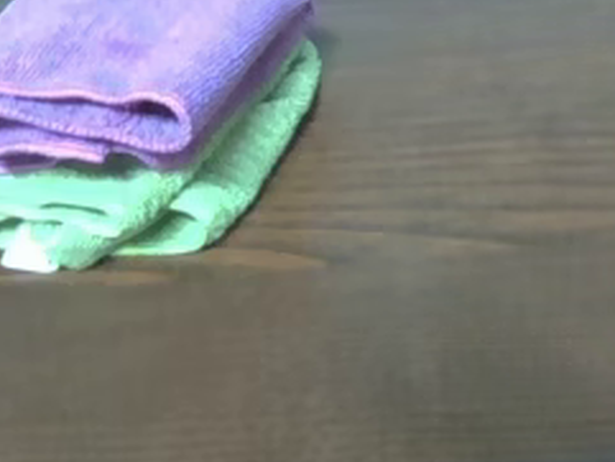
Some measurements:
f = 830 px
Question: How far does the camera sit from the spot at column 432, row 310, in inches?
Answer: approx. 11.5 in

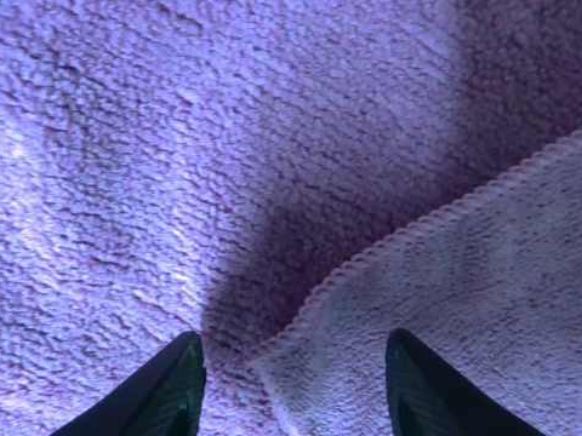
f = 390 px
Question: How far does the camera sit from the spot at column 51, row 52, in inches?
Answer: approx. 3.5 in

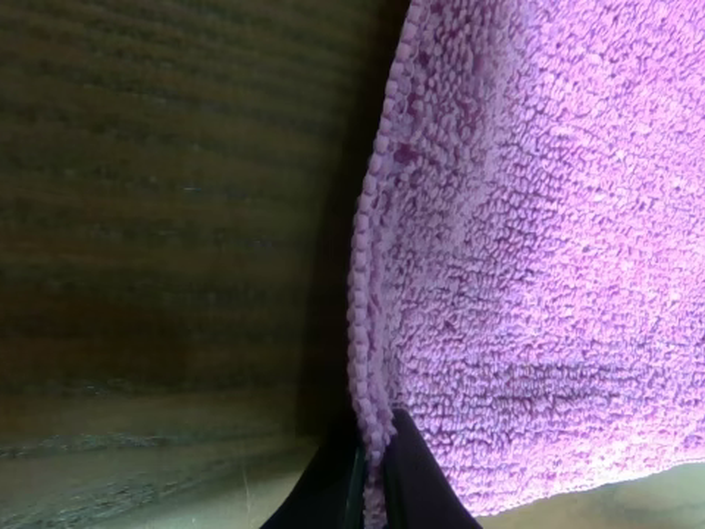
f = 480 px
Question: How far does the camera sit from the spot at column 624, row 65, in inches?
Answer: approx. 3.9 in

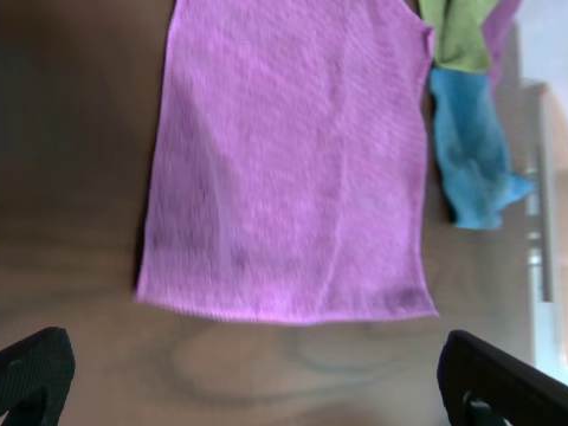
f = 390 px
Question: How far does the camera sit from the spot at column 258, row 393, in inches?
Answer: approx. 8.7 in

